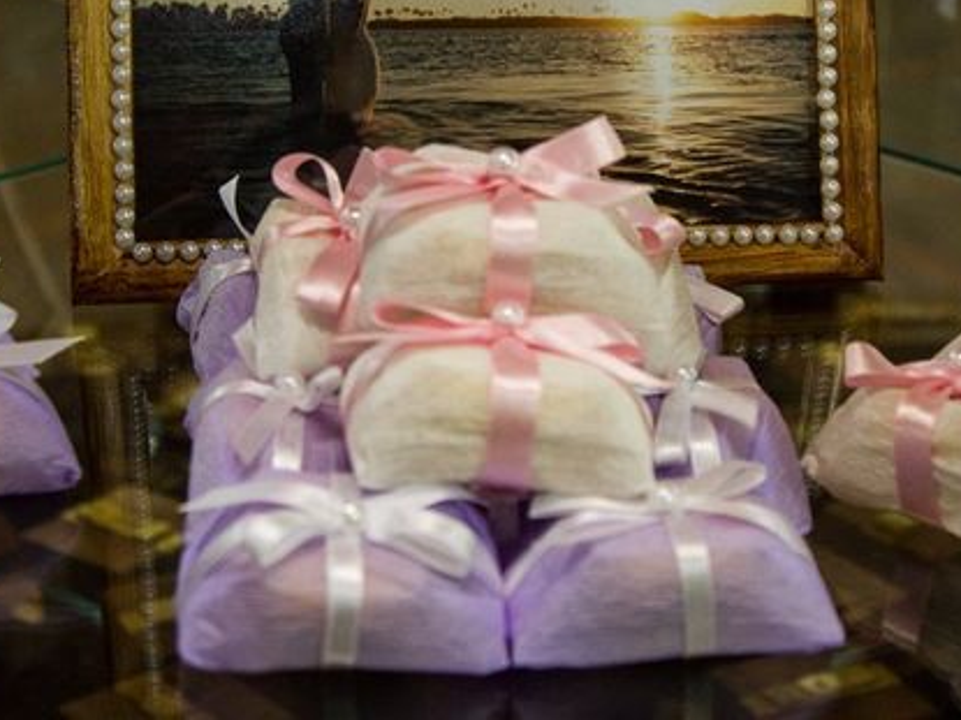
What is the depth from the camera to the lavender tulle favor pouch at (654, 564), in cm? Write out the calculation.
Opposite edges: (504, 579), (815, 557)
Actual size across the view ~ 8.2 cm
Apparent size = sqrt((815 - 504)**2 + (579 - 557)**2) = 312 px
Focal length ~ 2030 px
Distance from the camera = focal length * actual size / apparent size = 2030 * 8.2 / 312 = 53.4 cm
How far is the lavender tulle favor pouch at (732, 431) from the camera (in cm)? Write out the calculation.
Opposite edges: (709, 355), (805, 535)
Actual size across the view ~ 6.2 cm
Apparent size = sqrt((805 - 709)**2 + (535 - 355)**2) = 204 px
Distance from the camera = focal length * actual size / apparent size = 2030 * 6.2 / 204 = 61.7 cm
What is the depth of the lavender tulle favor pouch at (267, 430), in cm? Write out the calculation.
Opposite edges: (187, 430), (341, 430)
Actual size across the view ~ 4.5 cm
Apparent size = 341 - 187 = 154 px
Distance from the camera = focal length * actual size / apparent size = 2030 * 4.5 / 154 = 59.3 cm
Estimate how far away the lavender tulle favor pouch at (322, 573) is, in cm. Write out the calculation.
Opposite edges: (177, 571), (500, 576)
Actual size across the view ~ 8.3 cm
Apparent size = sqrt((500 - 177)**2 + (576 - 571)**2) = 323 px
Distance from the camera = focal length * actual size / apparent size = 2030 * 8.3 / 323 = 52.2 cm
